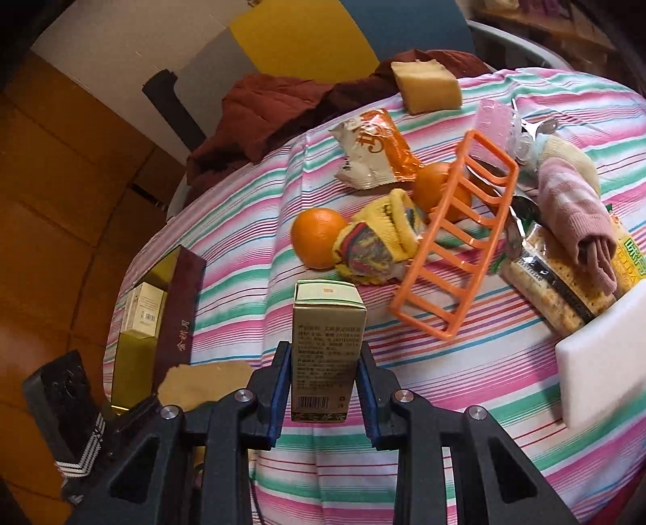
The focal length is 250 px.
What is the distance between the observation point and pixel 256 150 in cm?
37.6

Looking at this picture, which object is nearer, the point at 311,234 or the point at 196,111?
the point at 311,234

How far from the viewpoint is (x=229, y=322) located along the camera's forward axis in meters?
0.266

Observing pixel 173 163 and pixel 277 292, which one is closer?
pixel 277 292

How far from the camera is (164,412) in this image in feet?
0.207

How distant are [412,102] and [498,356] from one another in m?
0.292

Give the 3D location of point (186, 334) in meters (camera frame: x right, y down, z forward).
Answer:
(-0.176, 0.070, 0.290)

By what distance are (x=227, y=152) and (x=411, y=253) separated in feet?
1.616

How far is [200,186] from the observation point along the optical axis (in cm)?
50.7

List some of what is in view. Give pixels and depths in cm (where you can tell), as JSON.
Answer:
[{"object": "open maroon box", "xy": [178, 323], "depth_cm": 28.2}, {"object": "tilted orange plastic rack", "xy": [456, 250]}, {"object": "pink sock", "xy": [573, 210]}, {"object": "white block", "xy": [606, 355]}, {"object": "snack packet", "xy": [372, 150], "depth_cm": 20.1}, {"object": "maroon jacket", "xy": [275, 109], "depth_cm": 35.1}]

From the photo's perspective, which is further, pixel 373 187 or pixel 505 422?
pixel 373 187

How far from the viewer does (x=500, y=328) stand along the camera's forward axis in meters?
0.130

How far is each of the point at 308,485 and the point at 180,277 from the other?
0.956ft

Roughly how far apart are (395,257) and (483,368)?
94mm

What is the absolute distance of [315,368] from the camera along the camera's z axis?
104 mm

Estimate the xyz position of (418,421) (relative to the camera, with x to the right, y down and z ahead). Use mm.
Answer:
(30, 42, 62)

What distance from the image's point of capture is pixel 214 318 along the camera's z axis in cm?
28.5

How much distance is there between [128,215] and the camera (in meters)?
0.909
